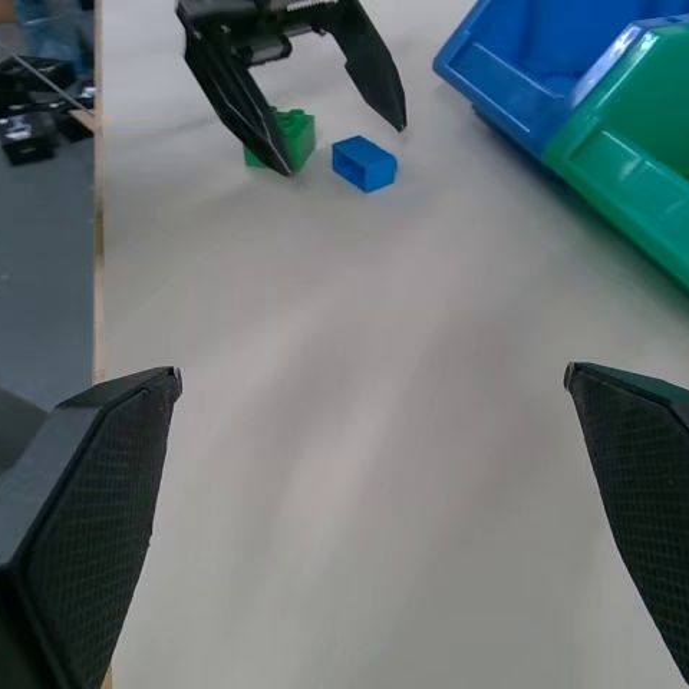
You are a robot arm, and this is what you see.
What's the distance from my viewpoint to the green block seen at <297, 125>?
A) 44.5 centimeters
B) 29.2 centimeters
B) 29.2 centimeters
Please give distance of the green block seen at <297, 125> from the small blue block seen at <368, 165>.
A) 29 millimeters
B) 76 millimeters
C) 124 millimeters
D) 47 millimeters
D) 47 millimeters
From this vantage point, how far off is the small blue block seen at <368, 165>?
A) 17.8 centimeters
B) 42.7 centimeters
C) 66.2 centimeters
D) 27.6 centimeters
D) 27.6 centimeters
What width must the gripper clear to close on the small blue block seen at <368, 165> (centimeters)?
2.2 centimeters
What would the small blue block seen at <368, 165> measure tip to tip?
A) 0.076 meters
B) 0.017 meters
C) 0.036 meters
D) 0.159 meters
C) 0.036 meters
